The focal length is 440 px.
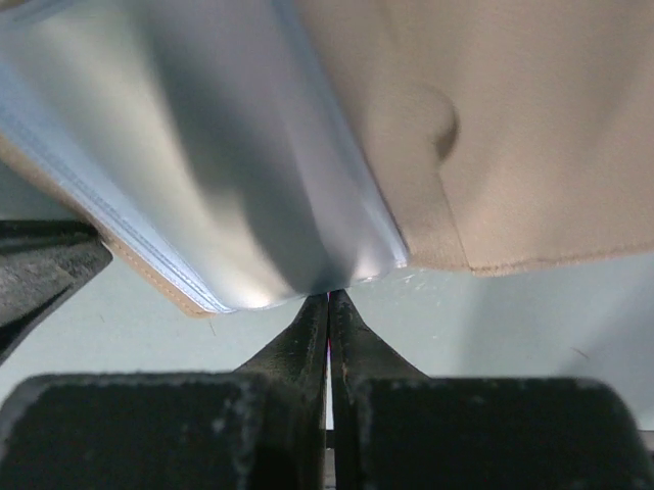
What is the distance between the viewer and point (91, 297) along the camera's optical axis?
0.513ft

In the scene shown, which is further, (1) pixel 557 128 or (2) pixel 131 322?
(2) pixel 131 322

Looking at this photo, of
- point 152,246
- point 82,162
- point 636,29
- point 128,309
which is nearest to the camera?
point 636,29

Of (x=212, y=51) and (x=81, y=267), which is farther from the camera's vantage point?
(x=81, y=267)

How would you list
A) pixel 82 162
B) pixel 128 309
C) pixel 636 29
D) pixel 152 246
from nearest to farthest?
pixel 636 29 → pixel 82 162 → pixel 152 246 → pixel 128 309

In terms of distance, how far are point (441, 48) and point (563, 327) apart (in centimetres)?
12.2

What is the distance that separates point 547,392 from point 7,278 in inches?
4.87

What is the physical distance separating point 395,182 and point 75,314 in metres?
0.131

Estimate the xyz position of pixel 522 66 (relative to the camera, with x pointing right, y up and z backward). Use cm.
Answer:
(3.8, 3.5, -8.6)

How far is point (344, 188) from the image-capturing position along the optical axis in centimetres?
11.2

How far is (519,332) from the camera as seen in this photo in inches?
6.49

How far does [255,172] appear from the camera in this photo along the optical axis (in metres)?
0.106

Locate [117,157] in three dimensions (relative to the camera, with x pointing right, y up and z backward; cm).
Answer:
(-4.7, 2.0, -9.8)

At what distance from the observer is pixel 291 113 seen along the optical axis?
0.096 meters

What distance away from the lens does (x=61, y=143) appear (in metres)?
0.095

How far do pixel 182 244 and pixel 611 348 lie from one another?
0.544ft

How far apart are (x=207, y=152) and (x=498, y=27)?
0.213 ft

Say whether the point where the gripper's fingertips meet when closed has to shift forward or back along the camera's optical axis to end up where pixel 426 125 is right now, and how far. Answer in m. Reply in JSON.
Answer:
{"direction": "back", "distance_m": 0.050}

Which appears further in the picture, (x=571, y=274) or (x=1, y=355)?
(x=571, y=274)

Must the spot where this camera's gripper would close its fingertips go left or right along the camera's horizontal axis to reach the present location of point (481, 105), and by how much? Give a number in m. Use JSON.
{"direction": "right", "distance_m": 0.032}

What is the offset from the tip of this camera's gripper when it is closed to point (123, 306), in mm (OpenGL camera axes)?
(-75, -5, -10)

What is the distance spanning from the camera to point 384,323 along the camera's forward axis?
6.40 inches

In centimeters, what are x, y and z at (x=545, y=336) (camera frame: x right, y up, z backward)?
(8.4, -3.5, -16.6)

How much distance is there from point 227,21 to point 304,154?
0.033 m

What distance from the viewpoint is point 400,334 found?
0.167m

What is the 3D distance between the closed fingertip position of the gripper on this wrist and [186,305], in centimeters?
5.0

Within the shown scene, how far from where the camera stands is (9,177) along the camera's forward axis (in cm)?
11.7
